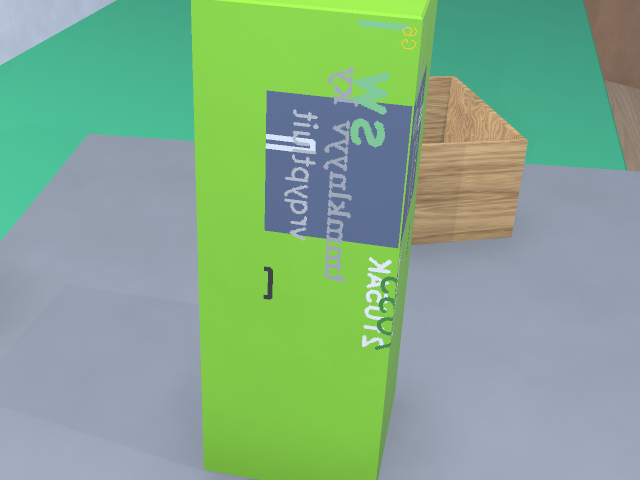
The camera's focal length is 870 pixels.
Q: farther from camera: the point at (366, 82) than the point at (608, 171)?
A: no
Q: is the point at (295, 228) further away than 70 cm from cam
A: no
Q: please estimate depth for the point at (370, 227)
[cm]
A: 29.5
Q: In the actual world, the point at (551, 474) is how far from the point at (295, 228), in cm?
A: 16.6
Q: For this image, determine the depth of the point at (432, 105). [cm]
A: 63.6
